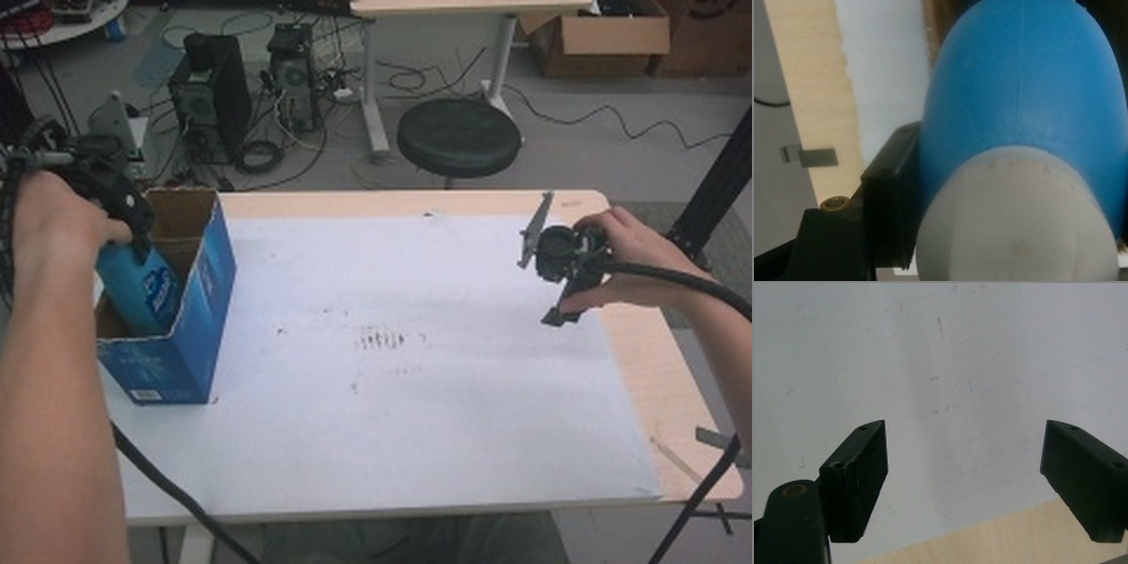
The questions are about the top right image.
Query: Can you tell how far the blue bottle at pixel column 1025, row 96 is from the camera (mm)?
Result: Around 68 mm.
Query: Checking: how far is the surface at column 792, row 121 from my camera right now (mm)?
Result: Approximately 1099 mm.
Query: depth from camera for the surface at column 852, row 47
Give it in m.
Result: Roughly 0.321 m from the viewpoint.
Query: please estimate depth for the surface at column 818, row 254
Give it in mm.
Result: About 58 mm.
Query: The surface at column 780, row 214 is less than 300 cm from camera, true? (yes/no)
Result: Yes.
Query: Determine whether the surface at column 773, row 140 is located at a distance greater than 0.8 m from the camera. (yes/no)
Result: Yes.
